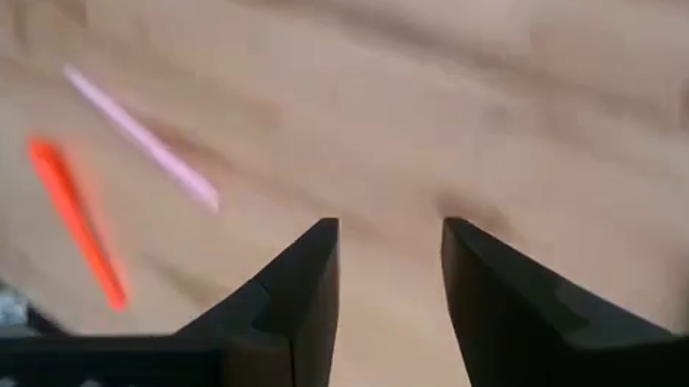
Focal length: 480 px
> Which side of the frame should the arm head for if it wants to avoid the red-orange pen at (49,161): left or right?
right
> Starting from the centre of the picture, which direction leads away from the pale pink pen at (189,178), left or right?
right
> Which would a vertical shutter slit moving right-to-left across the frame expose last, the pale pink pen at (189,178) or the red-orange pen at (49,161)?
the red-orange pen
